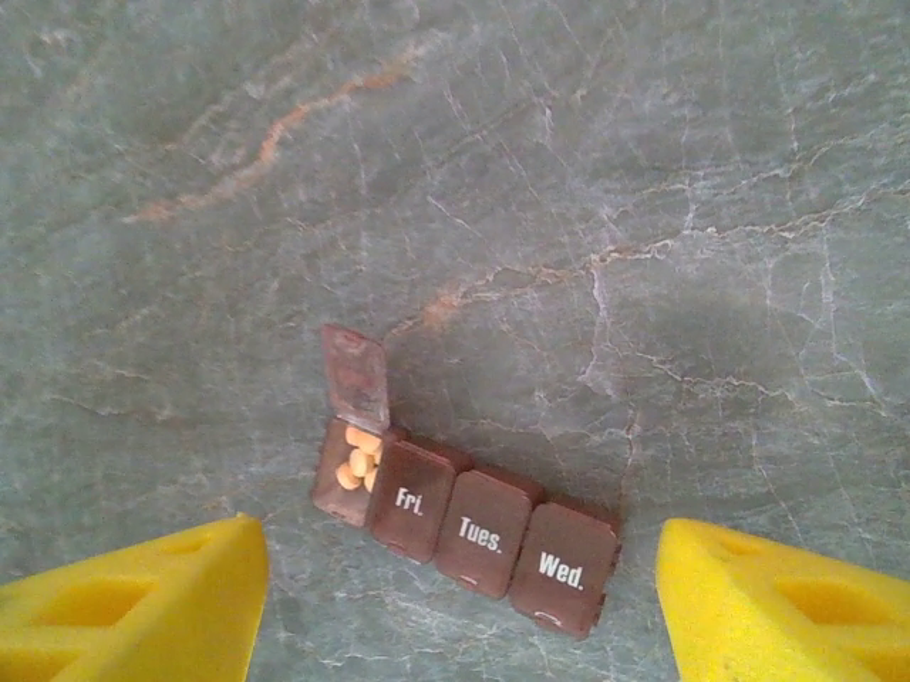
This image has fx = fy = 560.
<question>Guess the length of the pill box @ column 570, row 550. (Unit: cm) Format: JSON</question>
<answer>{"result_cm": 4.2}</answer>
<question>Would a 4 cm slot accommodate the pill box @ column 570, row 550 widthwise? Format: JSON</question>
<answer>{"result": true}</answer>
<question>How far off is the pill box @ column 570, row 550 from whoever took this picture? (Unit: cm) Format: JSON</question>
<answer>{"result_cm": 17.7}</answer>
